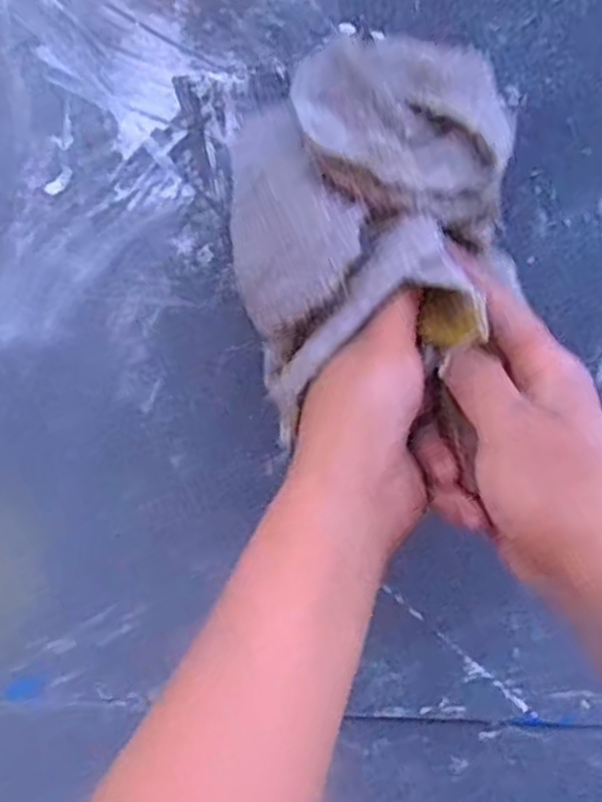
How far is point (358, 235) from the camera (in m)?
0.297
